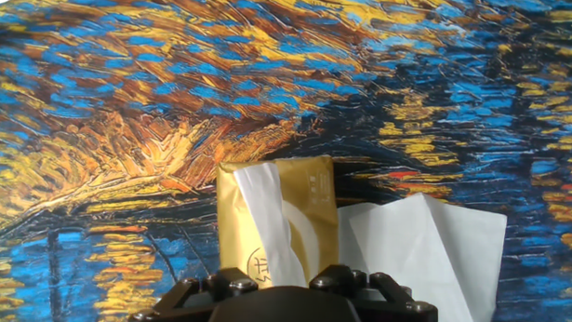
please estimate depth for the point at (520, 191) 34.9 cm.
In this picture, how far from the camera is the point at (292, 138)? 36.1 cm.
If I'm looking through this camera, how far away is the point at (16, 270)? 35.5 cm.
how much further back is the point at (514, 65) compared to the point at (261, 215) 11.6 cm.
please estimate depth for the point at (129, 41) 37.4 cm.
